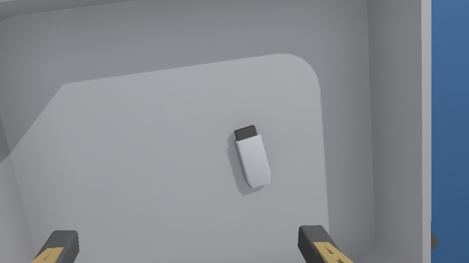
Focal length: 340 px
Query: Give the fingertip-relative position of the bin @ x=164, y=107, gripper frame. Tell me briefly.
Result: Shift 0.6 inches left, 1.3 inches up and 4.1 inches forward.
Query: How far are you from the plug @ x=252, y=156? Measure from the fingertips. Tell me briefly.
Result: Around 4.3 inches, I'd say.
